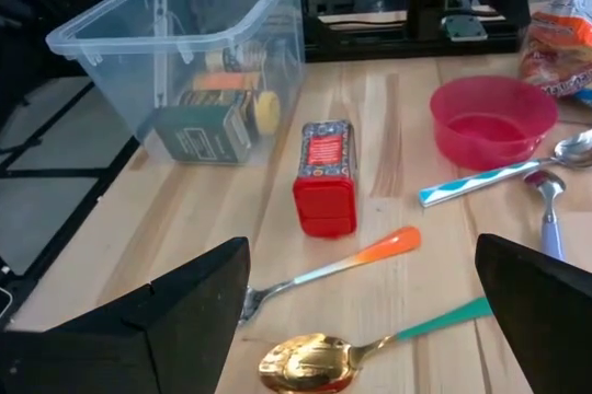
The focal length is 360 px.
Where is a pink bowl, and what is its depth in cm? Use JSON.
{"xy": [494, 113], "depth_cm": 40.2}
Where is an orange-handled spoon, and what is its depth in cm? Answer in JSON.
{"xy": [399, 242], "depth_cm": 29.9}
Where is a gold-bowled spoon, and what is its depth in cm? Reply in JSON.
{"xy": [311, 364], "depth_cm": 22.0}
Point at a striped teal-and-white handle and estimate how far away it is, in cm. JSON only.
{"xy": [447, 190], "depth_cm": 32.3}
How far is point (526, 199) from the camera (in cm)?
32.1
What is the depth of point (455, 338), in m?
0.24
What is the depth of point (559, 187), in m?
0.31
